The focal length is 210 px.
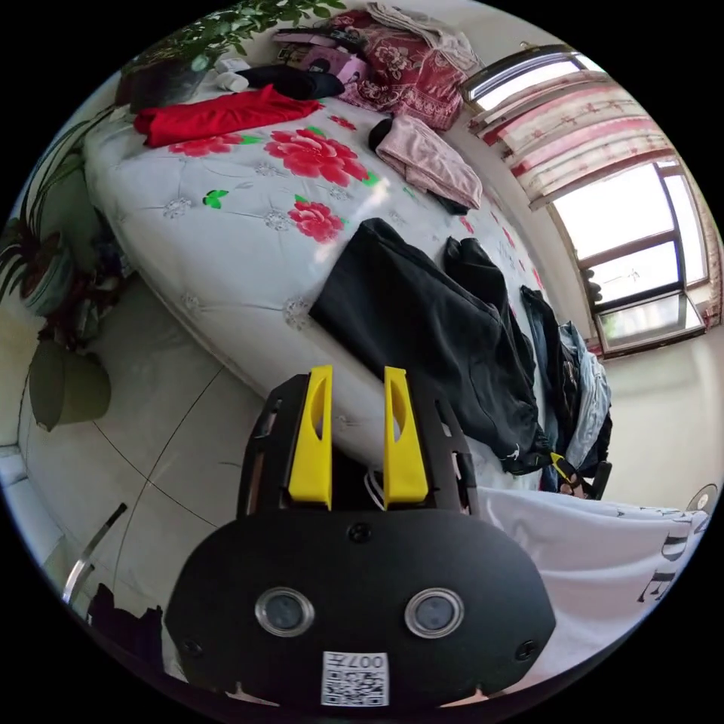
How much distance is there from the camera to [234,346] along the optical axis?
0.19m

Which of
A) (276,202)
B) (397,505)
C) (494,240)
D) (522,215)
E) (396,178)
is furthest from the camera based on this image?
(522,215)

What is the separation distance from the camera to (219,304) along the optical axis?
6.81 inches

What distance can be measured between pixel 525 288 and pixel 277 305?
1.02 meters

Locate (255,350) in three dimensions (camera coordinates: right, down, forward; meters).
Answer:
(-0.107, -0.016, 0.191)

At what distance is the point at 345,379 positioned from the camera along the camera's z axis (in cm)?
22.1

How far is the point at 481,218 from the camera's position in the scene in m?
0.71

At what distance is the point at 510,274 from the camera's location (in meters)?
0.72

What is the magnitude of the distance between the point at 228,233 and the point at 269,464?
23.2 cm

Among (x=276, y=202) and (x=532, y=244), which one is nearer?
(x=276, y=202)

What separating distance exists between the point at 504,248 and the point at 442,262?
2.435 ft

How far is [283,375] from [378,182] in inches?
16.65

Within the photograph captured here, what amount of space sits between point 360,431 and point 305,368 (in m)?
0.09

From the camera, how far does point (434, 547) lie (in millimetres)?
41

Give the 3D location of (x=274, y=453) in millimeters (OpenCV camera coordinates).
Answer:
(-33, 32, 70)

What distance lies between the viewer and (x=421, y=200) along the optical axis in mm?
416

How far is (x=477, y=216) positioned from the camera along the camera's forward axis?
678mm

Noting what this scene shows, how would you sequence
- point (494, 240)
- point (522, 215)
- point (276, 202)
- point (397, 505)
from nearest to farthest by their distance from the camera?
point (397, 505) < point (276, 202) < point (494, 240) < point (522, 215)

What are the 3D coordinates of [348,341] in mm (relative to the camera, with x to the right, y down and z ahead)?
(-17, -27, 224)

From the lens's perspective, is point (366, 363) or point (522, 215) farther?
point (522, 215)

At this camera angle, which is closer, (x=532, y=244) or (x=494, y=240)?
(x=494, y=240)

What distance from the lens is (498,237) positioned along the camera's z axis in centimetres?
80.5

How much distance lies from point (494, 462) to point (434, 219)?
569 millimetres
